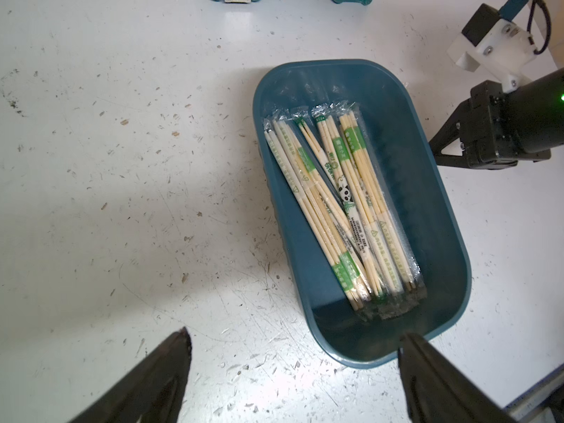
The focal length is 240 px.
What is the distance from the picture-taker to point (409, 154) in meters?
0.244

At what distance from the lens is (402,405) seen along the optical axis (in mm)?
233

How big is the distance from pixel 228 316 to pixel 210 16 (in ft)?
1.019

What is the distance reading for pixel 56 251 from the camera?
0.203 meters

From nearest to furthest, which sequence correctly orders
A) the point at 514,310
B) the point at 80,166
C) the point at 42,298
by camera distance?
1. the point at 42,298
2. the point at 80,166
3. the point at 514,310

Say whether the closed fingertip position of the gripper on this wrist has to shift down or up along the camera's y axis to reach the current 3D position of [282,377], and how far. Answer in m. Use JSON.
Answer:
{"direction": "down", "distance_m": 0.092}

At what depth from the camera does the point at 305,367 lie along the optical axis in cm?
22.2

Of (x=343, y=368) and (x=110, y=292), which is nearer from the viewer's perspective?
(x=110, y=292)

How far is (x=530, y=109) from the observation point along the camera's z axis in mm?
188

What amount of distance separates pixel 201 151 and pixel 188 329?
0.512ft

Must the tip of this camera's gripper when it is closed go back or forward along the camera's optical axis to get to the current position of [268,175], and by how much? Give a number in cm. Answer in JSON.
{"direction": "forward", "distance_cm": 8.9}

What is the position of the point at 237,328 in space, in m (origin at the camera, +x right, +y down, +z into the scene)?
(-0.040, 0.099, 0.217)

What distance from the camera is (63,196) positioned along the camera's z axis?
213mm

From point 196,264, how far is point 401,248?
21.3 cm

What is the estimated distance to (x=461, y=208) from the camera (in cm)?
29.9

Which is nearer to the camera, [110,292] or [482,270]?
[110,292]

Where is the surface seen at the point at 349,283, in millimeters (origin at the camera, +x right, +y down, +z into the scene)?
(70, 69, 238)

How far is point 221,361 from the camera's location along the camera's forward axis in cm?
21.0

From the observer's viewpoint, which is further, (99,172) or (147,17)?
(147,17)

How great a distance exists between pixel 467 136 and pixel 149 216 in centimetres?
31.2

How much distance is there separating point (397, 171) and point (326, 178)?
82 millimetres

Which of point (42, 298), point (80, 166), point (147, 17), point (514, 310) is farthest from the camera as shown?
point (514, 310)

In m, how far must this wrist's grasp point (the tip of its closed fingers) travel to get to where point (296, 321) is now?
0.143

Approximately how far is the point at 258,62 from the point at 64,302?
0.286m

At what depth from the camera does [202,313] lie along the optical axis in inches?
8.44

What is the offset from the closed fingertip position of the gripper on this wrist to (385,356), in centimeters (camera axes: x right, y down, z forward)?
(7.2, 5.2, 7.7)

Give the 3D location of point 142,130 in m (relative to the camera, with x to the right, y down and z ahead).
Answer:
(-0.134, -0.073, 0.237)
